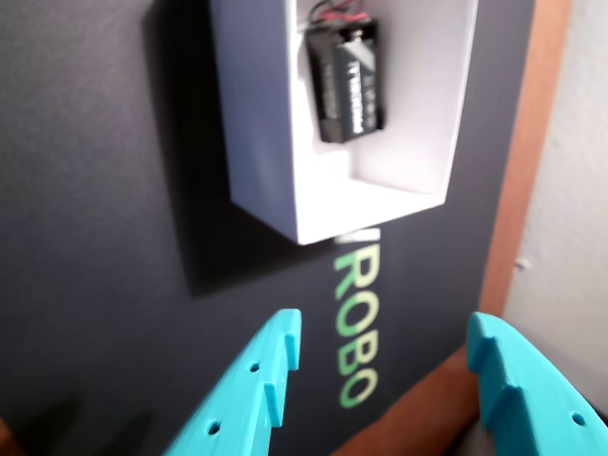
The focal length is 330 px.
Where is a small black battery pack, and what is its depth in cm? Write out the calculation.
Pixel: (355, 106)
Edges: (312, 84), (379, 78)
Apparent size = √((379 − 312)² + (84 − 78)²) = 67 px
Real size ≈ 4.9 cm
Depth = focal length × real size ÷ apparent size = 330 × 4.9 ÷ 67 = 24.1 cm
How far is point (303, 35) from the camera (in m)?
0.223
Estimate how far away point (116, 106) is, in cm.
17.9
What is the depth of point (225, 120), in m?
0.214
